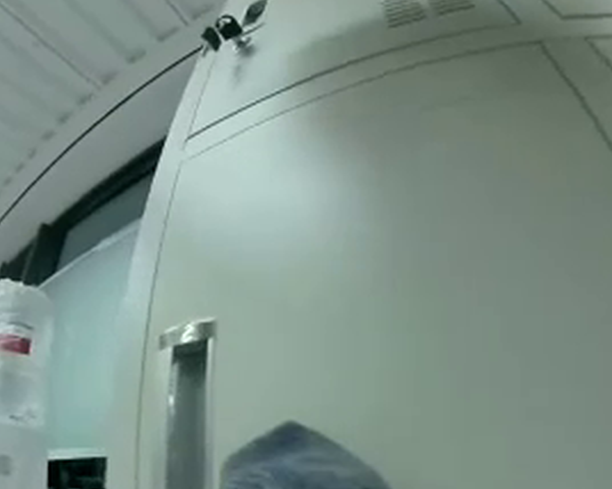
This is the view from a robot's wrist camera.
Of the two, the spot at pixel (482, 145) and the door at (528, 291), which is closest to the camera? The door at (528, 291)
depth of the spot at pixel (320, 183) Roughly 194 mm
Estimate how far from the lens the spot at pixel (286, 151) is. Roughly 225 mm
Is the spot at pixel (186, 236) further away from the camera than the spot at pixel (199, 124)? Return a boolean. False
Could you check if the spot at pixel (414, 419) is closer to the camera than 50 mm? Return a boolean. False
